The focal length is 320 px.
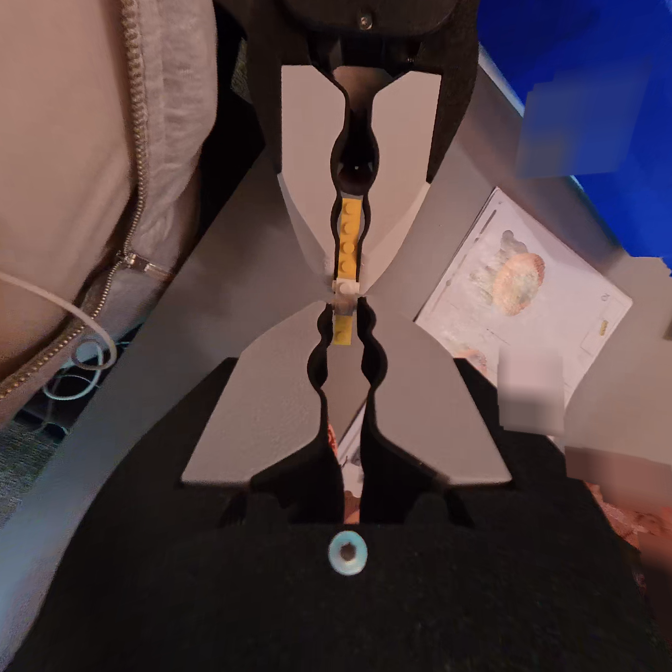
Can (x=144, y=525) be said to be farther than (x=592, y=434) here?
No

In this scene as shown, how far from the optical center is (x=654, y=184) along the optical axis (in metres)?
0.21

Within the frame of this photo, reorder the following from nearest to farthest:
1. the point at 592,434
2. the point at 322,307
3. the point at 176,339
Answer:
the point at 322,307, the point at 176,339, the point at 592,434

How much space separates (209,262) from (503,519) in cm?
22.6

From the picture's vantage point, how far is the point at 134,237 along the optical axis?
168 millimetres

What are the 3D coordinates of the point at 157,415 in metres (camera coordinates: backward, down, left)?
(-0.243, 0.057, 0.130)

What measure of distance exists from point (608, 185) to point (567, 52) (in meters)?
0.10

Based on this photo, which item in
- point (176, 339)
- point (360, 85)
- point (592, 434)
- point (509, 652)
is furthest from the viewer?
point (592, 434)

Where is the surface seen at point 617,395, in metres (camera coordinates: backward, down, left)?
(-0.307, 0.058, -0.276)

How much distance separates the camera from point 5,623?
0.827 feet

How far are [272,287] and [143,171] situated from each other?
0.11 m

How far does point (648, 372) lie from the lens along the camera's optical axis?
30.8 cm

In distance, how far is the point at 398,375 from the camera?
3.45 inches

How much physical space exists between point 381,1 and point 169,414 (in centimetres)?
16.0

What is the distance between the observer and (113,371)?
0.765 feet

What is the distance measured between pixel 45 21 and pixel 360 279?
12.9cm

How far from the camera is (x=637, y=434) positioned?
0.32m

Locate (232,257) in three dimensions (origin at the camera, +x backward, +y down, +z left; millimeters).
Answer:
(-232, -56, 73)

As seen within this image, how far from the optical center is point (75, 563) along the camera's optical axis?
2.13 inches

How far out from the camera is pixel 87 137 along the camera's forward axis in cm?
12.2

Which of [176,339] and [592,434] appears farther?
[592,434]

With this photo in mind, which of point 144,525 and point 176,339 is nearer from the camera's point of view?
point 144,525

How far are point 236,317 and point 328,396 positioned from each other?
94mm
